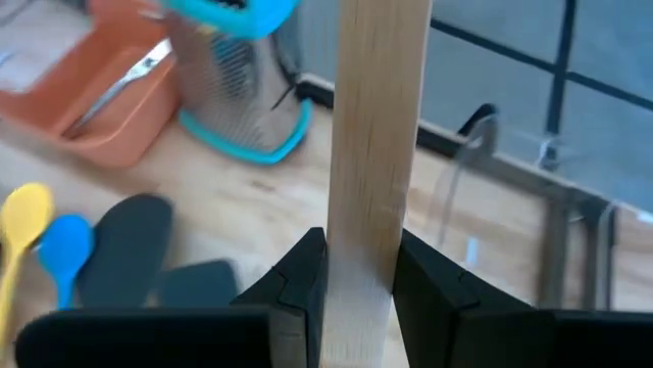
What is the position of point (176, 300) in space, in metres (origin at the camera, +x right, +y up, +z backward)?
(-0.146, -0.110, -0.319)

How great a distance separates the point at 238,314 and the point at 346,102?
60mm

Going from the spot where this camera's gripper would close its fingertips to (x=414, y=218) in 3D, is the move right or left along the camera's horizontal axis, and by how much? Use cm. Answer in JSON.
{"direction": "right", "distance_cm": 10.0}

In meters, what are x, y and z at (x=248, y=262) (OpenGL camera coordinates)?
(-0.089, -0.087, -0.377)

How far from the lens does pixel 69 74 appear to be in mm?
407

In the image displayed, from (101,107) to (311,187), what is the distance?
278 millimetres

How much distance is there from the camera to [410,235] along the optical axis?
9.5cm

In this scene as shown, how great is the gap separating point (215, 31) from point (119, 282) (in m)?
0.257

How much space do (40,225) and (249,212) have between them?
0.691ft

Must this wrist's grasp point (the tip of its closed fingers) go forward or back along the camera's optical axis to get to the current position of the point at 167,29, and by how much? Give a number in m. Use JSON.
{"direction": "forward", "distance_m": 0.185}

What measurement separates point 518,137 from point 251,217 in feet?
1.157

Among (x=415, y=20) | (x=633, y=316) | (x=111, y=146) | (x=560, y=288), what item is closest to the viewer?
(x=633, y=316)

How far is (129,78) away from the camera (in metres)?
0.402

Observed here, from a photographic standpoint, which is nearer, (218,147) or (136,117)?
(136,117)

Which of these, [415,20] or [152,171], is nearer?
[415,20]

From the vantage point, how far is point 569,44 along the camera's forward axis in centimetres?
190.0

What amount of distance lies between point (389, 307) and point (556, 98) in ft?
6.812

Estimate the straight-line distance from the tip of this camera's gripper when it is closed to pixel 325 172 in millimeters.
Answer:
326

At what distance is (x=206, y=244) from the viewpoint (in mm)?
379

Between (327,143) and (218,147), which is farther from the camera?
(327,143)

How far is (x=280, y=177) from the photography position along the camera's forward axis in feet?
1.389

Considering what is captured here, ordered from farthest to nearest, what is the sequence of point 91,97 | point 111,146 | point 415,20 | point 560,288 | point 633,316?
point 91,97 → point 560,288 → point 111,146 → point 415,20 → point 633,316

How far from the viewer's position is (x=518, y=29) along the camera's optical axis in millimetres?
1900

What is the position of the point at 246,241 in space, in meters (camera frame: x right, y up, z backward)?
(-0.094, -0.065, -0.386)

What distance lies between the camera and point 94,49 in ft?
1.398

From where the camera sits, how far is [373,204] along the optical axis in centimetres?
8.8

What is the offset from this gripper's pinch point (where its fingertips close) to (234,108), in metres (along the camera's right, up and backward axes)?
(-0.108, 0.099, -0.238)
